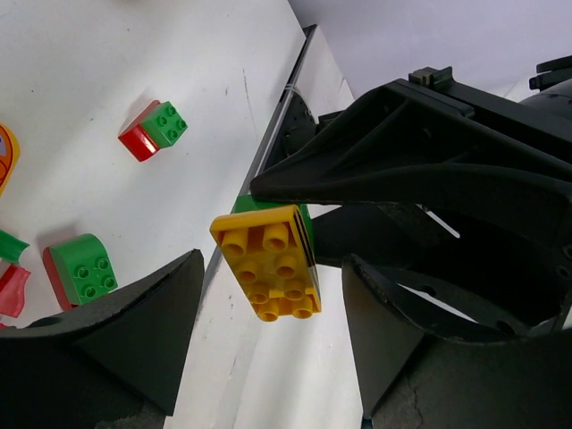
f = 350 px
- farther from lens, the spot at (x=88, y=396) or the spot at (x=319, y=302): spot at (x=319, y=302)
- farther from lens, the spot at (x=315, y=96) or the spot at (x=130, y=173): spot at (x=315, y=96)
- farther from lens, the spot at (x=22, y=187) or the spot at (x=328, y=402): spot at (x=328, y=402)
